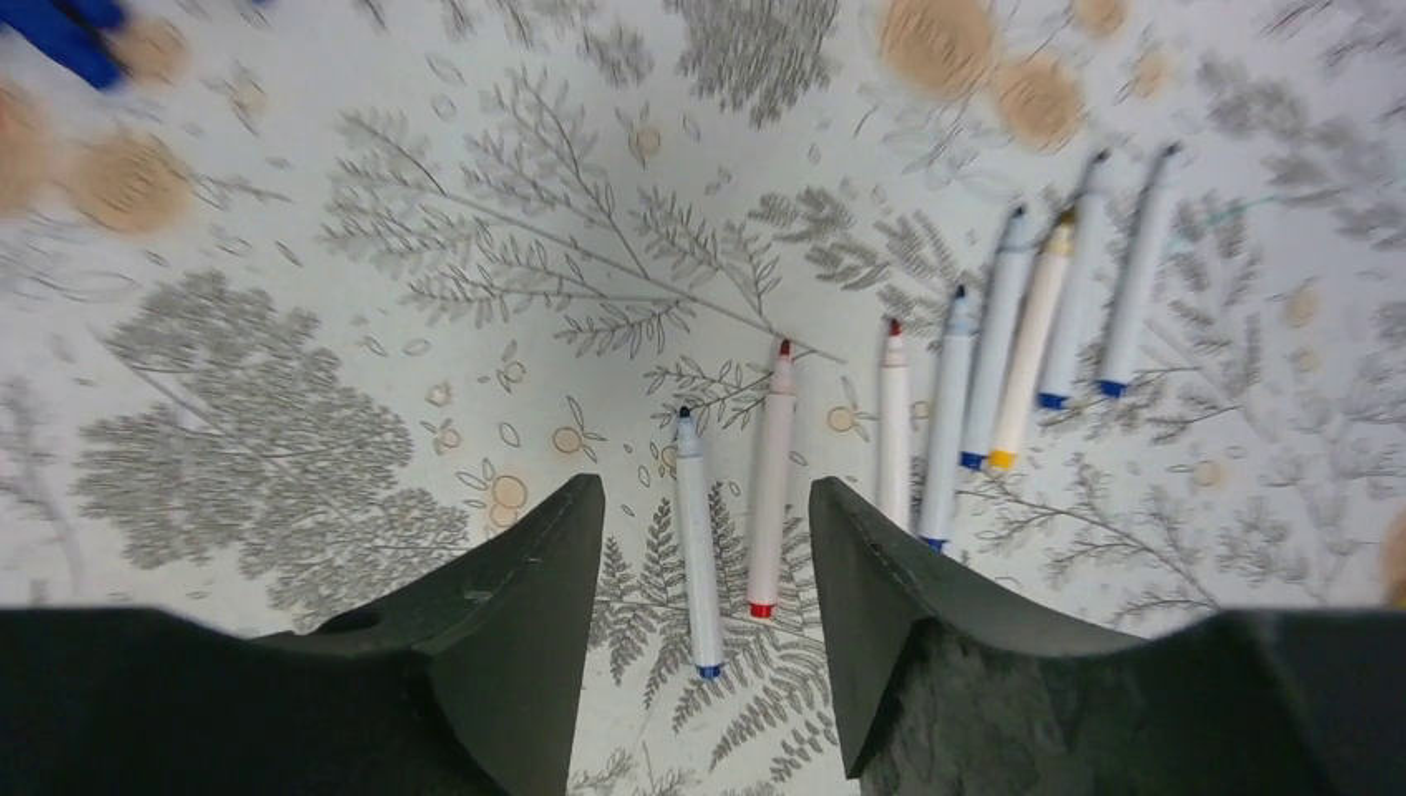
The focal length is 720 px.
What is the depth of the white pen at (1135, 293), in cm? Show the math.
Real span ≈ 8.8 cm
Edges: (1109, 394), (1175, 144)
Span in the image = √((1175 − 1109)² + (394 − 144)²) = 259 px
Distance from the camera = focal length × real span / span in the image = 720 × 8.8 / 259 = 24.5 cm
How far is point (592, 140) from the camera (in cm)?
22.1
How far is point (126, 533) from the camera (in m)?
0.21
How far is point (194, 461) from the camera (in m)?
0.21
